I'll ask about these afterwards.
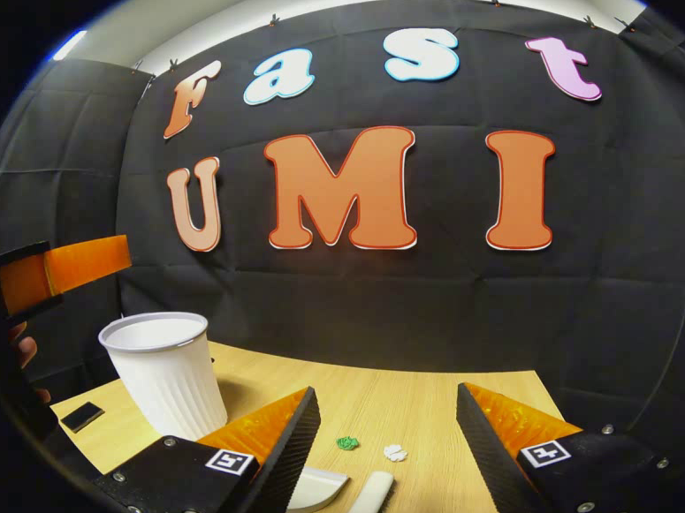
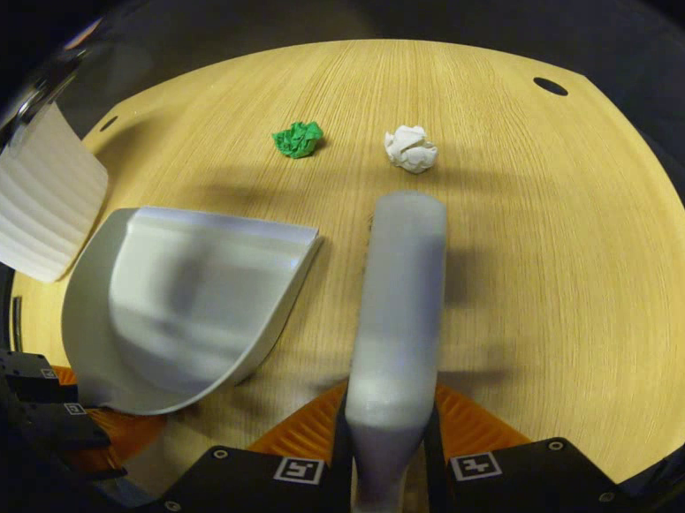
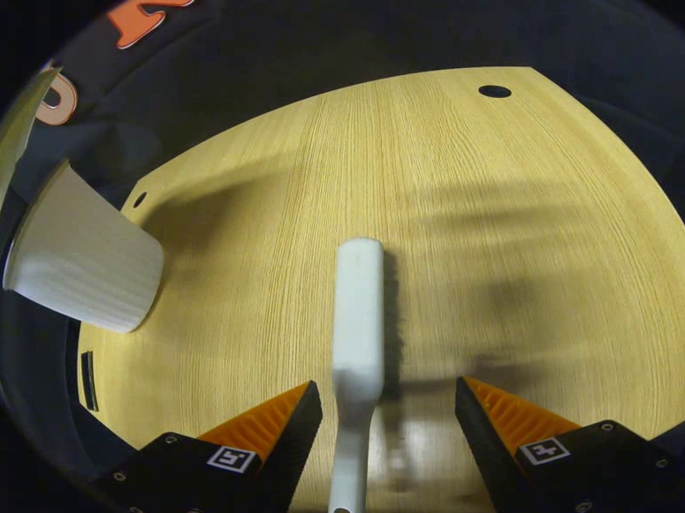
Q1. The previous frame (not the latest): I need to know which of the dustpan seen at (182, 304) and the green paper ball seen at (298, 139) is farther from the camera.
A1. I think the green paper ball.

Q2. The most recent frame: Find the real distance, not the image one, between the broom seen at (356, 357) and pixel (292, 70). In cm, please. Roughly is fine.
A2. Straight line: 50 cm.

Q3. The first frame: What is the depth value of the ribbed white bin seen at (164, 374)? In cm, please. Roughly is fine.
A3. Maybe 35 cm.

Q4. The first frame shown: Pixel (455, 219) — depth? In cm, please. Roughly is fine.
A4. Somewhere near 52 cm.

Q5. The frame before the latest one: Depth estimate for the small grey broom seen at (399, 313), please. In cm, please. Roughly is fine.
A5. The camera is 11 cm from the small grey broom seen at (399, 313).

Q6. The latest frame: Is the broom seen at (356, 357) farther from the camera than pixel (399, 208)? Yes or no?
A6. No.

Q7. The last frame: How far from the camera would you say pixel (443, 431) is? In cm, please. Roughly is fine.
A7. I'd say 15 cm.

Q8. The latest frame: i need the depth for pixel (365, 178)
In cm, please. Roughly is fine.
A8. 28 cm.

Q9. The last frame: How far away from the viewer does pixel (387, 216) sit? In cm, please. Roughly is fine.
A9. 25 cm.

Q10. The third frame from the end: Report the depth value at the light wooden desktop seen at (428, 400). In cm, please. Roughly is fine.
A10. I'd estimate 53 cm.

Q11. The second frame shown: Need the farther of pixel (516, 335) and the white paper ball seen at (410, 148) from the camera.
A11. The white paper ball seen at (410, 148), by depth.

